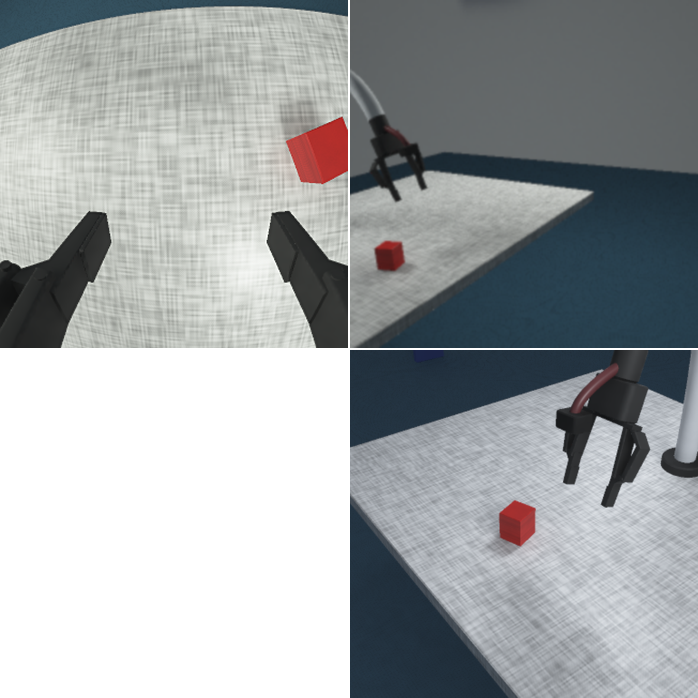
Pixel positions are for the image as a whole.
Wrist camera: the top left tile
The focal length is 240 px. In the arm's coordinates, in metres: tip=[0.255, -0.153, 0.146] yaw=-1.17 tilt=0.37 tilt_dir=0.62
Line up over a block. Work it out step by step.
Block: at (323, 152)
Spot straight below the gripper: (200, 198)
Offset right in the picture ≈ 0.105 m
Offset up in the picture ≈ 0.040 m
Picture right, in the arm's axes = (cos(yaw), sin(yaw)) = (cos(-1.17), sin(-1.17)) = (0.390, -0.921)
Picture up, in the arm's axes = (-sin(yaw), cos(yaw)) = (0.921, 0.390)
Move = offset right × picture right + offset up × picture up = 0.105 × (0.390, -0.921) + 0.040 × (0.921, 0.390) = (0.078, -0.081) m
Goal = tip + move = (0.255, -0.153) + (0.078, -0.081) = (0.333, -0.234) m
Distance to move = √(0.078² + (-0.081)²) = 0.112 m
Lined up to begin with (within 0.02 m)? 0.112 ≥ 0.02, so no
